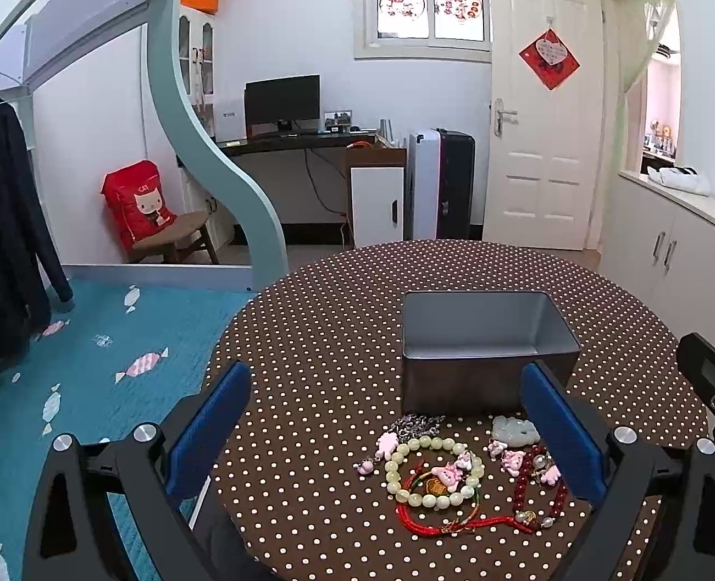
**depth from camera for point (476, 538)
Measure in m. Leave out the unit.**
0.17

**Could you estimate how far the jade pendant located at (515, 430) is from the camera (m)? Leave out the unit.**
0.23

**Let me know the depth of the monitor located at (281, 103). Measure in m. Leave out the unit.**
1.92

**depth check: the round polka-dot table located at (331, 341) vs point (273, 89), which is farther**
point (273, 89)

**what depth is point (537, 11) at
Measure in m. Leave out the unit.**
1.35

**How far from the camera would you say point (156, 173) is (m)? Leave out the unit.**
1.67

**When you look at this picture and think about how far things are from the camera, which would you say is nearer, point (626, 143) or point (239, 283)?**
point (239, 283)

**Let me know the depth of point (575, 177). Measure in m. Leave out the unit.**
1.88

